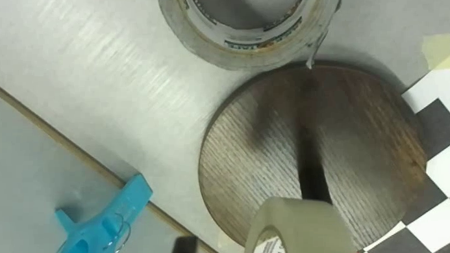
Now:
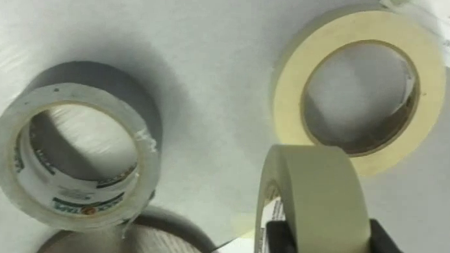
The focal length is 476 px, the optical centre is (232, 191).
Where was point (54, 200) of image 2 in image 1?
[226, 42]
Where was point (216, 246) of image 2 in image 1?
[406, 86]
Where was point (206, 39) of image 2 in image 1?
out of view
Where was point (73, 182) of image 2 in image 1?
[237, 31]
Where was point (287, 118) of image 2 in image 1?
out of view
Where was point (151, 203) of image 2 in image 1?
[325, 43]
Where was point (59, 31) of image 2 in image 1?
out of view
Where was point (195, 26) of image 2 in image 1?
out of view
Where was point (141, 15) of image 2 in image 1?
out of view
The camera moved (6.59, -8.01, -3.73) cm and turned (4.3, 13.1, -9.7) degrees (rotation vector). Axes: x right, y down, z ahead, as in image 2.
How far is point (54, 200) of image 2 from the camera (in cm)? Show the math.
Match in image 1: (226, 42)
Lens distortion: small
Without the rotation = (226, 42) rotated by (-4.3, -13.1, 9.7) degrees = (139, 69)
Parallax in y = 69 - 200 = -131 px
Pixels from centre = 69 - 191 = -122 px
Depth = (focal length * move down - pixels from centre * move ahead) / parallax = (476 * (-8.01) - (-122) * (-3.73)) / (-131) = (-3812.76 - 455.06) / (-131) = -4267.82 / (-131) = 32.6 cm
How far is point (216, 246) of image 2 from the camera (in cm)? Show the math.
Match in image 1: (406, 86)
Lens distortion: small
Without the rotation = (406, 86) rotated by (-4.3, -13.1, 9.7) degrees = (300, 147)
Parallax in y = 147 - 246 = -99 px
Pixels from centre = 147 - 191 = -44 px
Depth = (focal length * move down - pixels from centre * move ahead) / parallax = (476 * (-8.01) - (-44) * (-3.73)) / (-99) = (-3812.76 - 164.12) / (-99) = -3976.88 / (-99) = 40.2 cm
